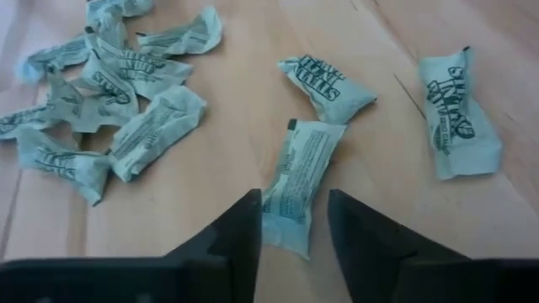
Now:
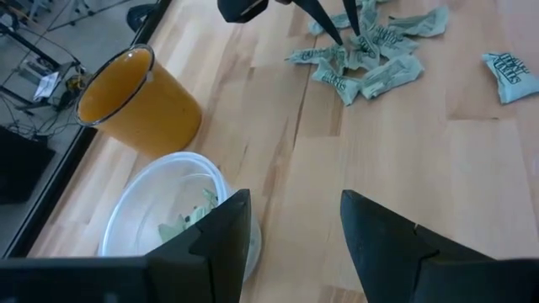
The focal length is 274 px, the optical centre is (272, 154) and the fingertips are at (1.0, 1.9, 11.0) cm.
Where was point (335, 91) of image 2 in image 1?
[67, 183]
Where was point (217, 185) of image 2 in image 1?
out of view
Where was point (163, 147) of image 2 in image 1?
out of view
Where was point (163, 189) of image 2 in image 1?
out of view
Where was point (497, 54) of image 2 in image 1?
[295, 60]
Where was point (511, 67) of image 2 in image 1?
[320, 76]
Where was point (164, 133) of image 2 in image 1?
out of view
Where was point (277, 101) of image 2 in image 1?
out of view
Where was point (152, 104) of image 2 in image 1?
out of view
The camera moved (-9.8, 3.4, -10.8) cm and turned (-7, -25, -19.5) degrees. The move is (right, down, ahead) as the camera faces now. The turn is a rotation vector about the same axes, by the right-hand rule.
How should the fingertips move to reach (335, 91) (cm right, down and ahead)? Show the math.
In image 1: (67, 183)
Lens distortion: small
With the camera's turn undone = (67, 183) rotated by (7, 25, 19.5) degrees = (219, 108)
Disparity in x = 219 - 335 = -116 px
Pixels from centre = 219 - 272 = -53 px
Depth = (focal length · move right - pixels from centre · move ahead) / disparity = (274 · (-9.8) - (-53) · (-10.8)) / (-116) = (-2685.2 - 572.4) / (-116) = -3257.6 / (-116) = 28.1 cm
Right of the camera = (x - centre x) · depth / focal length = (335 - 272) · 28.1 / 274 = 6.5 cm
Down from the camera = (y - centre y) · depth / focal length = (91 - 154) · 28.1 / 274 = -6.5 cm
Offset = (right, down, depth) - fingertips = (6.5, -6.5, 28.1) - (1.0, 1.9, 11.0) = (5.5, -8.4, 17.1) cm
If I closed now, would that point be between the fingertips? no
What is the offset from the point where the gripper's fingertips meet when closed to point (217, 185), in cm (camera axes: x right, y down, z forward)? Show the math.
In image 1: out of view, so can't triangulate
Depth ≈ 18.4 cm
Right of the camera = (x - centre x) · depth / focal length = (217 - 272) · 18.4 / 274 = -3.7 cm
Down from the camera = (y - centre y) · depth / focal length = (185 - 154) · 18.4 / 274 = 2.1 cm
Offset = (right, down, depth) - fingertips = (-3.7, 2.1, 18.4) - (1.0, 1.9, 11.0) = (-4.7, 0.2, 7.4) cm
If I closed now, would that point be between the fingertips? no
